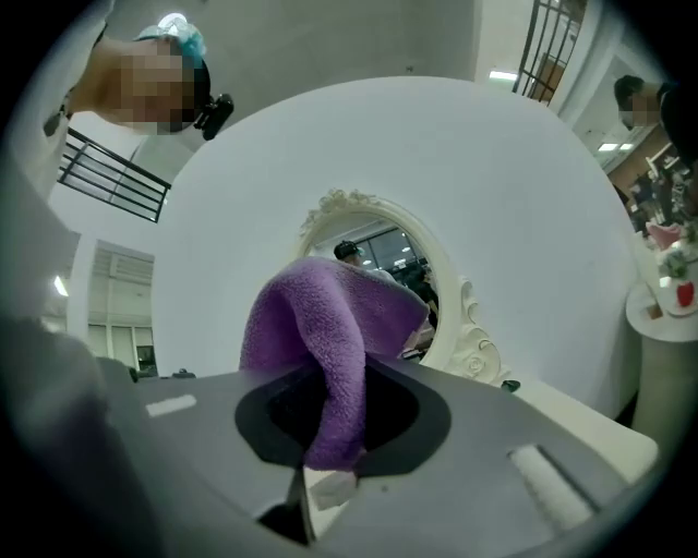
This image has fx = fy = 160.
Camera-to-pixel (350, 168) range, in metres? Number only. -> 0.577
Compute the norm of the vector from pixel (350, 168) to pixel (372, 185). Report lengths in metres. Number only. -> 0.134
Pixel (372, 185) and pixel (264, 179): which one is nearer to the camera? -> pixel (372, 185)
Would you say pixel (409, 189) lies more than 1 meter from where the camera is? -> nope
